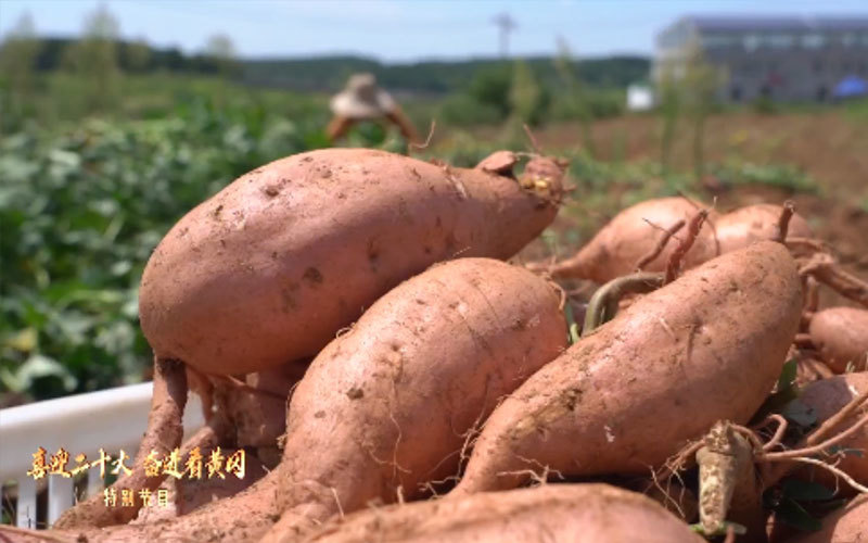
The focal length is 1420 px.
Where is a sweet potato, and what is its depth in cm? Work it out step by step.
Location: (321, 250)
Opposite edges: (142, 312), (562, 168)
Apparent span = sqrt((562 - 142)^2 + (312 - 168)^2) = 444 px
Real span ≈ 18.0 cm
Distance from the camera = focal length * real span / apparent span = 1420 * 18.0 / 444 = 57.6 cm
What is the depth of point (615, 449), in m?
0.511
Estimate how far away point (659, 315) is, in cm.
52.7
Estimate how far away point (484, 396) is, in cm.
53.3
